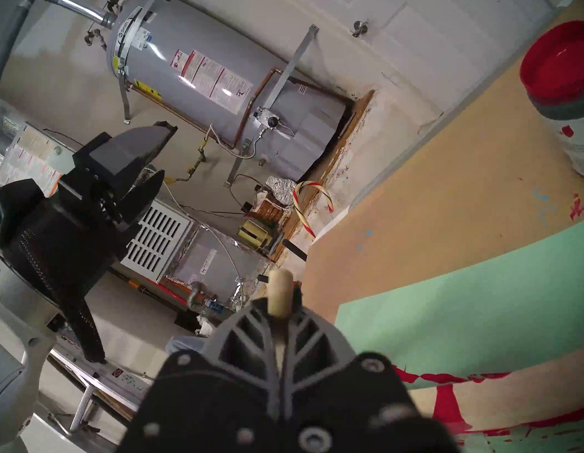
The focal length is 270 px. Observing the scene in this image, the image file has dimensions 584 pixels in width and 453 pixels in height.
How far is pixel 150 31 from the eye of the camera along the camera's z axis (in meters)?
1.295

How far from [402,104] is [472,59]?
0.500 metres

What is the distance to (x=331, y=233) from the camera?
462 mm

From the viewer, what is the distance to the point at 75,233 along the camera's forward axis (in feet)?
0.577

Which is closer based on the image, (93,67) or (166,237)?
(166,237)

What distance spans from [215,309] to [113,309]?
0.551 m

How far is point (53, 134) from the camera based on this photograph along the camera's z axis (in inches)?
44.10

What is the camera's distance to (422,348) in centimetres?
19.5

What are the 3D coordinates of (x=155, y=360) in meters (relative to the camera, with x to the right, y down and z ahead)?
(-0.685, 0.677, 1.240)

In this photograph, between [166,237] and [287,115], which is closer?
[166,237]

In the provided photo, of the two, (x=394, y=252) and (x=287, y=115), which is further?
(x=287, y=115)

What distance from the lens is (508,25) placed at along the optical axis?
30.70 inches

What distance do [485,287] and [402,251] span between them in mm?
106

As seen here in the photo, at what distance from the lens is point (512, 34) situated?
80.3 centimetres

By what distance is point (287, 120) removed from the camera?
1475 millimetres

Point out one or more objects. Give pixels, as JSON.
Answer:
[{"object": "paint", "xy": [565, 59]}]

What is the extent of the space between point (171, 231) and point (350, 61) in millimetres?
1312

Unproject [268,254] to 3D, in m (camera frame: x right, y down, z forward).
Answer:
(-0.127, 0.151, 1.476)
